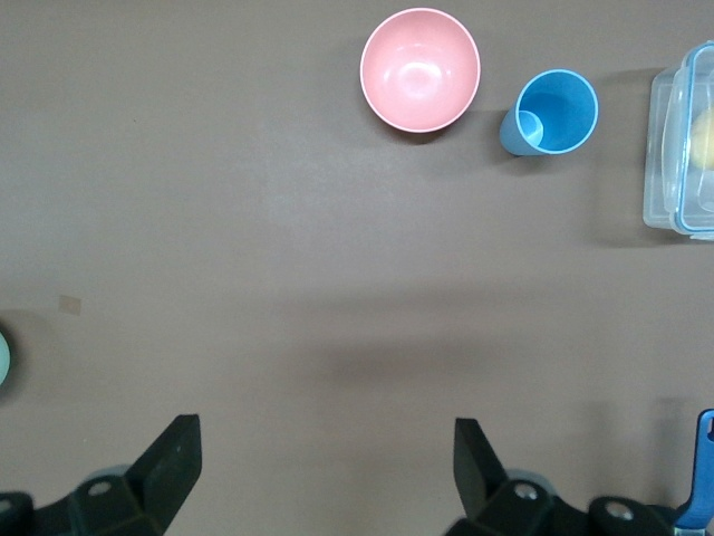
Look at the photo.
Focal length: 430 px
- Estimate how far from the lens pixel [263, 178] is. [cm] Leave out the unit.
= 55.7
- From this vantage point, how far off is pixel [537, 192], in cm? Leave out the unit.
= 54.9
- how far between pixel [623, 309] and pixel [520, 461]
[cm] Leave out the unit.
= 24.6
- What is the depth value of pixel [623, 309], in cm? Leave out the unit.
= 56.2
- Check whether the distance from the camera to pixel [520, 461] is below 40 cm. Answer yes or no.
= no
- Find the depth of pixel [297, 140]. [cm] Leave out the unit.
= 55.1
